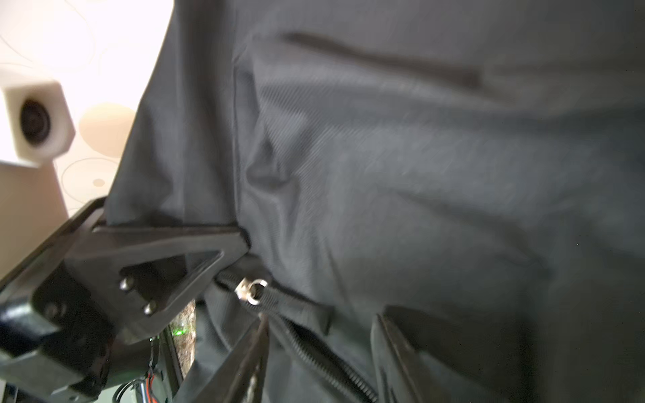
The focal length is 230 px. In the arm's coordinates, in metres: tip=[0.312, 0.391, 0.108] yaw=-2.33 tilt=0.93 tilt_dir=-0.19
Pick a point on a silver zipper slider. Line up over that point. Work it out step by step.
Silver zipper slider: pixel (245, 290)
Going straight down, the gripper lands at: (340, 322)
Offset right in the image ≈ -0.058 m
Offset up in the image ≈ 0.011 m
Image right, in the arm's axes = (cos(yaw), sin(yaw)) = (cos(-2.33), sin(-2.33)) = (-0.688, -0.725)
Image up, in the arm's axes = (-sin(yaw), cos(yaw)) = (0.725, -0.688)
Move = offset right × image right + offset up × image up = -0.058 × (-0.688, -0.725) + 0.011 × (0.725, -0.688) = (0.048, 0.034) m
New position = tip + move = (0.312, 0.391) + (0.048, 0.034) = (0.360, 0.425) m
Length of the move = √(0.048² + 0.034²) = 0.059 m
Already lined up (within 0.02 m)? 0.059 ≥ 0.02, so no
